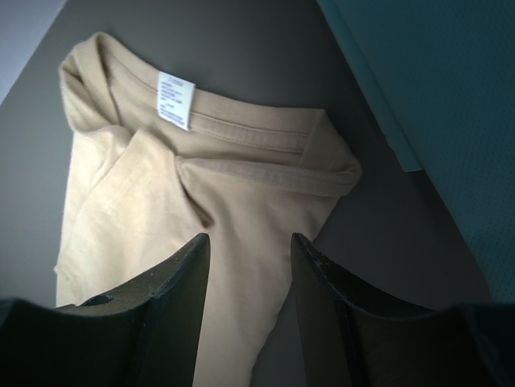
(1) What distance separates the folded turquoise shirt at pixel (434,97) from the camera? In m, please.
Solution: approx. 0.093 meters
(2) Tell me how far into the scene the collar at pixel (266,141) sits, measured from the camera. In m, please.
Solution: approx. 0.183 meters
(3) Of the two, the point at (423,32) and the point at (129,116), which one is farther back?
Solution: the point at (129,116)
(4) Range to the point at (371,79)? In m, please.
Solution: approx. 0.110 meters
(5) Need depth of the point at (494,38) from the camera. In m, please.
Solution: approx. 0.083 meters
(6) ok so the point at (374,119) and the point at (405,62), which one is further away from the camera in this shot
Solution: the point at (374,119)
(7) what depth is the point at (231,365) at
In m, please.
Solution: approx. 0.229 meters
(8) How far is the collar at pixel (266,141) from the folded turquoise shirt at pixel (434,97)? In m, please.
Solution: approx. 0.102 meters
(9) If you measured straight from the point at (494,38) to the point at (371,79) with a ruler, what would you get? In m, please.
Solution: approx. 0.035 meters
